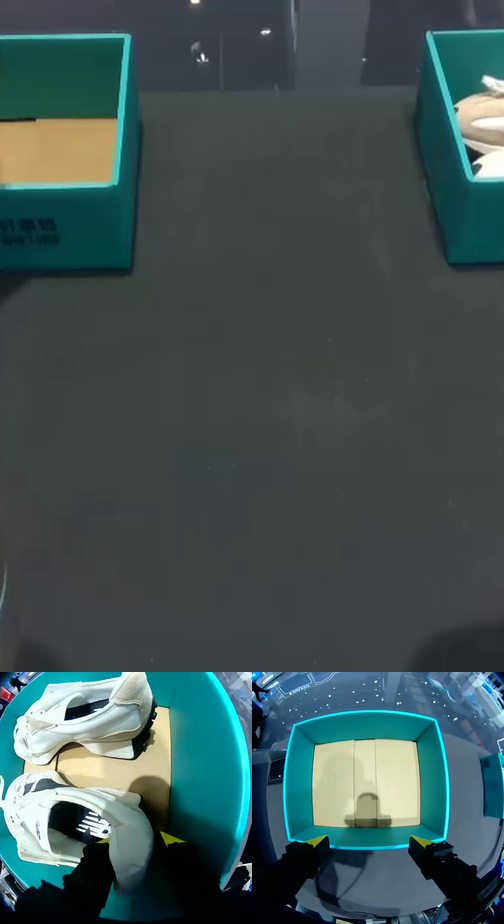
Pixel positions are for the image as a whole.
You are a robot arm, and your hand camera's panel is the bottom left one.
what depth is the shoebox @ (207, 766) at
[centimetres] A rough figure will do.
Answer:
about 6 cm
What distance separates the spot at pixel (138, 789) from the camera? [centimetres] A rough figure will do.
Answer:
about 17 cm
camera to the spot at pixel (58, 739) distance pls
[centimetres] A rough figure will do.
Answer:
about 10 cm
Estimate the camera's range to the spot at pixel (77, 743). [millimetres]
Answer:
about 175 mm
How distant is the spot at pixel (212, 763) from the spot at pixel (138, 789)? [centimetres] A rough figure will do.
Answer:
about 12 cm
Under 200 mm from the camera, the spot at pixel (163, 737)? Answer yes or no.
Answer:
yes
